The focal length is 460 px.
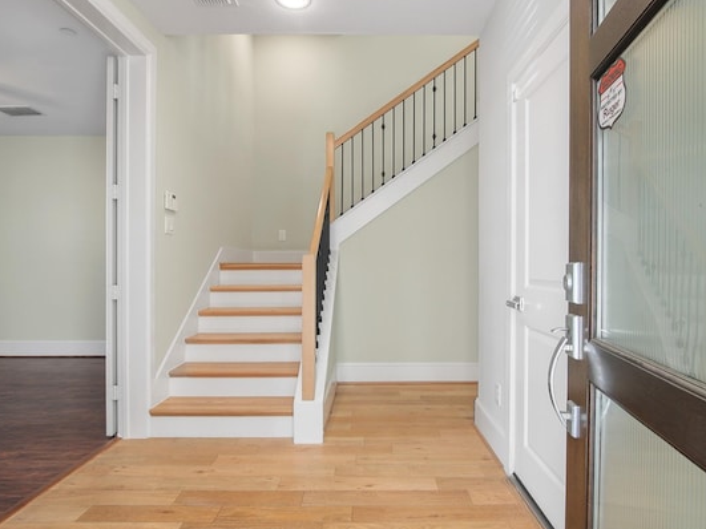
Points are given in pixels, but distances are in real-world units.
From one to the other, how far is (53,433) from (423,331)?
2791 millimetres

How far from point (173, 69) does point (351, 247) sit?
1936mm

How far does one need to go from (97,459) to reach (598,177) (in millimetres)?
2803

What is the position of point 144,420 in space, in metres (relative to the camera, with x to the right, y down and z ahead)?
(-1.28, 0.96, 2.86)

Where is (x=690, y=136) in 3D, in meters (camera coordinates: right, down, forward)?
(0.55, -0.21, 0.73)

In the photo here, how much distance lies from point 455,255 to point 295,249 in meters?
2.20

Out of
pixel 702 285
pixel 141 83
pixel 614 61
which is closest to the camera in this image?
pixel 702 285

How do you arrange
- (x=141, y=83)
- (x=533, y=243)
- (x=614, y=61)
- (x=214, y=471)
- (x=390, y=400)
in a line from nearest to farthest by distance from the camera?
(x=614, y=61) → (x=533, y=243) → (x=214, y=471) → (x=141, y=83) → (x=390, y=400)

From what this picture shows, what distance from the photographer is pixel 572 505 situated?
106 cm

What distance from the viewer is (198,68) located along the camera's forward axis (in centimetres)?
368

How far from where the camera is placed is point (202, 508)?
6.68 ft

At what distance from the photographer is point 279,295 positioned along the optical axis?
3.91 meters

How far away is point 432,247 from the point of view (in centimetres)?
406

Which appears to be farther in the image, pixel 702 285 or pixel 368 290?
pixel 368 290

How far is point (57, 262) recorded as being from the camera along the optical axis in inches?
216

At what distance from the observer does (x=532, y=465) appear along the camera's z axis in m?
2.00

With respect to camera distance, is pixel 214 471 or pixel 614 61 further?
pixel 214 471

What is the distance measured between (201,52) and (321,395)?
2.87 metres

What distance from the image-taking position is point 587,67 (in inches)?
39.3

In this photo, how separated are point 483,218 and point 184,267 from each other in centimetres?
216

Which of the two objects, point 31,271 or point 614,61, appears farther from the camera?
point 31,271

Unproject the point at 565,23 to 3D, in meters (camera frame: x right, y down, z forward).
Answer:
(0.78, -0.88, 1.64)

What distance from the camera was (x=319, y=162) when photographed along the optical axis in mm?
5554
